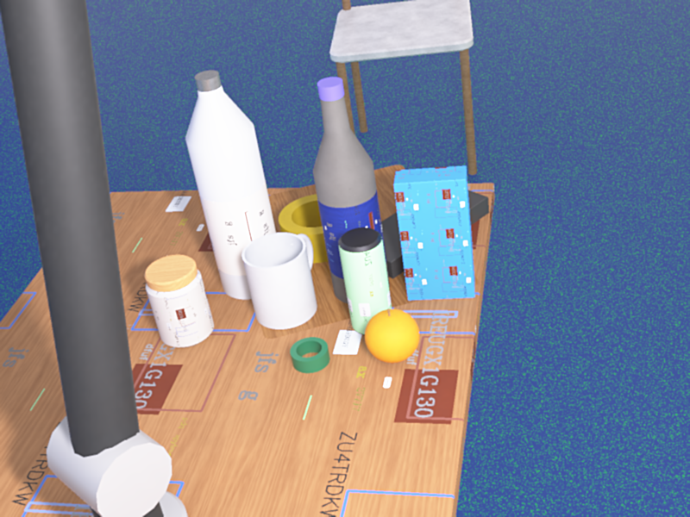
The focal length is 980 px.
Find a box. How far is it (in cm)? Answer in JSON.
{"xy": [435, 233], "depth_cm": 122.0}
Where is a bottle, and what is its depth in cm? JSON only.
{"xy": [228, 180], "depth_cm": 123.5}
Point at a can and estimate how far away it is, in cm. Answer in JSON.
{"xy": [364, 275], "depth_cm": 117.7}
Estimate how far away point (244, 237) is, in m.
1.28
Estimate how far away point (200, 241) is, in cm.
148.1
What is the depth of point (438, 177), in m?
1.19
